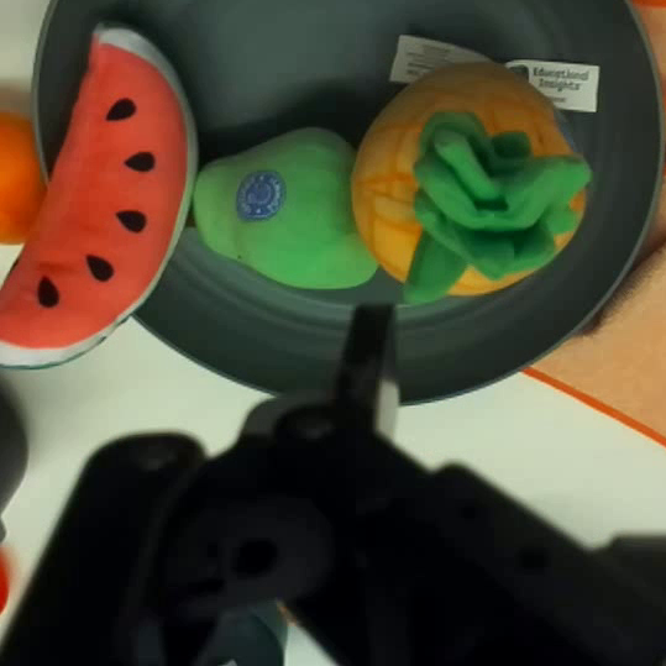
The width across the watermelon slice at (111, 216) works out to 5.0 cm.
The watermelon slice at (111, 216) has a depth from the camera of 34.1 cm.
